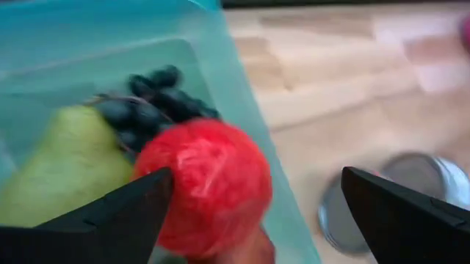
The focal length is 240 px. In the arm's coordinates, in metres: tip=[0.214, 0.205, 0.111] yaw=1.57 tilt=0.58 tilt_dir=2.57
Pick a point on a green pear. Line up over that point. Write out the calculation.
Green pear: at (63, 172)
Where the gripper would land: (244, 174)
Offset right in the image ≈ -0.097 m
Offset up in the image ≈ 0.001 m
Image right, in the arm's axes = (cos(yaw), sin(yaw)) = (cos(1.57), sin(1.57)) = (0.001, 1.000)
Image up, in the arm's axes = (-sin(yaw), cos(yaw)) = (-1.000, 0.001)
Move = offset right × image right + offset up × image up = -0.097 × (0.001, 1.000) + 0.001 × (-1.000, 0.001) = (-0.001, -0.097) m
Target = tip + move = (0.214, 0.205) + (-0.001, -0.097) = (0.213, 0.108) m
Distance to move = √((-0.001)² + (-0.097)²) = 0.097 m
Lined up to begin with (within 0.02 m)? 0.097 ≥ 0.02, so no
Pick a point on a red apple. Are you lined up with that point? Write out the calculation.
Red apple: at (202, 186)
Where the gripper would land: (244, 174)
Offset right in the image ≈ -0.023 m
Offset up in the image ≈ -0.005 m
Image right, in the arm's axes = (cos(yaw), sin(yaw)) = (cos(1.57), sin(1.57)) = (0.001, 1.000)
Image up, in the arm's axes = (-sin(yaw), cos(yaw)) = (-1.000, 0.001)
Move = offset right × image right + offset up × image up = -0.023 × (0.001, 1.000) + (-0.005) × (-1.000, 0.001) = (0.005, -0.023) m
Target = tip + move = (0.214, 0.205) + (0.005, -0.023) = (0.219, 0.182) m
Distance to move = √(0.005² + (-0.023)²) = 0.024 m
Lined up (within 0.02 m)? 0.024 ≥ 0.02, so no
